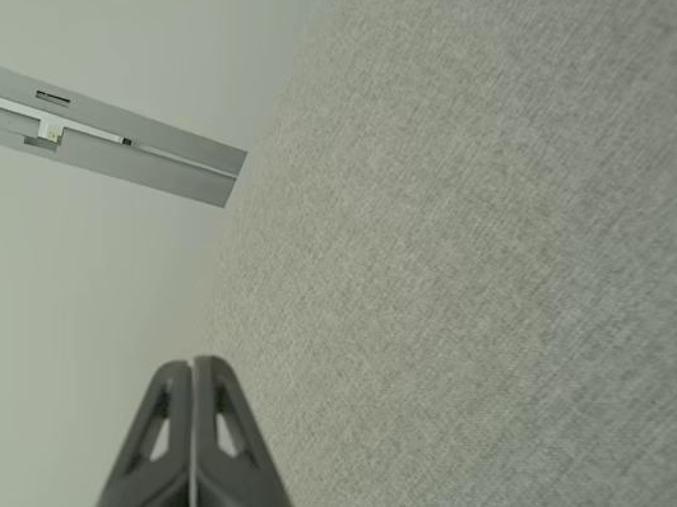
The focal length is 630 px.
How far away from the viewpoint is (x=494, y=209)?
0.209 m

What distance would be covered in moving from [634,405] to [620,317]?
0.068 ft

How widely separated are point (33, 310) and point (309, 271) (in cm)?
59.7

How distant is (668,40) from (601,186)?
3.7 cm

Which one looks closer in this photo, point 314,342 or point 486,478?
point 486,478

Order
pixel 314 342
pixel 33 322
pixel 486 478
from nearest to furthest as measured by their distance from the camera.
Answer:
pixel 486 478 → pixel 314 342 → pixel 33 322

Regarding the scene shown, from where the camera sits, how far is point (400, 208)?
0.245m

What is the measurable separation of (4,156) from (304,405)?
1.817ft

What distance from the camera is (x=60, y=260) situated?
732 mm

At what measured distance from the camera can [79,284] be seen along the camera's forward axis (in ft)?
2.480

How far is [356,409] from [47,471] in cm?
85.1

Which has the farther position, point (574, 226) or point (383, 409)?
point (383, 409)

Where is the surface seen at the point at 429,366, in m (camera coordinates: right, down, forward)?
(0.028, 0.036, 0.210)

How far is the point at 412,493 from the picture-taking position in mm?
200

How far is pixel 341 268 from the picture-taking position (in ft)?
0.878

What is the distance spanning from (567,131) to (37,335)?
2.443 ft

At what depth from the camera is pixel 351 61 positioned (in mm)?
318

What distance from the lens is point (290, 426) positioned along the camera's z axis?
0.265 metres

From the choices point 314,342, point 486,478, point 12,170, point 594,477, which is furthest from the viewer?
point 12,170

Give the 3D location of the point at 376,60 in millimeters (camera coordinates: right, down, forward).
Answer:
(14, -82, 295)

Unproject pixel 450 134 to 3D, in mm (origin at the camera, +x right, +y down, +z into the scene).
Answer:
(36, -39, 235)

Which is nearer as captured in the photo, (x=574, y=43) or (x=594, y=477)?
(x=594, y=477)

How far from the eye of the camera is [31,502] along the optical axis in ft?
2.995
